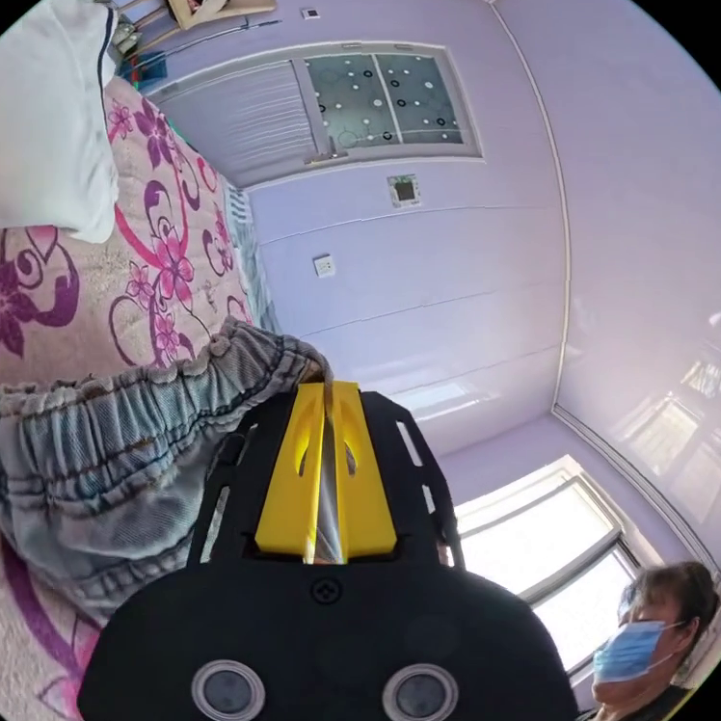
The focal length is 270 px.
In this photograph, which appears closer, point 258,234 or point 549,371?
point 258,234

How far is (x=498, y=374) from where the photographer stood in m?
2.324

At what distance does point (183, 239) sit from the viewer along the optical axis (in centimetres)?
47.9

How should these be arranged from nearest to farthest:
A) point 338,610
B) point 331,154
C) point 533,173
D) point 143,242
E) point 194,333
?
point 338,610 → point 143,242 → point 194,333 → point 331,154 → point 533,173

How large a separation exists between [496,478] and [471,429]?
537mm

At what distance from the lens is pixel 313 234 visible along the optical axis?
5.186 ft

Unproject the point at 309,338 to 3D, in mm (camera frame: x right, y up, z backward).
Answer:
(-343, 151, -1825)

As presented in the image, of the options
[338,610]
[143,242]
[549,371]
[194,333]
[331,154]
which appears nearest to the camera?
[338,610]

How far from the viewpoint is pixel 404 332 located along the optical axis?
1.965 metres

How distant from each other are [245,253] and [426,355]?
1.476 m

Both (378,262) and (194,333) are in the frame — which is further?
(378,262)

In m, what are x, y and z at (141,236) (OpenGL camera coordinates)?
(-0.337, 0.204, -0.313)

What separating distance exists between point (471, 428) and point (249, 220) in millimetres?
2524

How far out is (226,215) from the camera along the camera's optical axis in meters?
0.874

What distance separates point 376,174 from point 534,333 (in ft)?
6.229

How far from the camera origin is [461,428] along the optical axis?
2470mm

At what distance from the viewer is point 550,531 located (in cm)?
165.7

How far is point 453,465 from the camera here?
96.26 inches

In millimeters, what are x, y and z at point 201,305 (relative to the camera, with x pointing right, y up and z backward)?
(-354, 131, -540)

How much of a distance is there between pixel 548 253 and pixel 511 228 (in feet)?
1.632

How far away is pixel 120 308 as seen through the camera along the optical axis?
258 millimetres

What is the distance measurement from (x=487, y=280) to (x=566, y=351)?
4.430 feet

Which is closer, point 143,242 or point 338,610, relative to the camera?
point 338,610
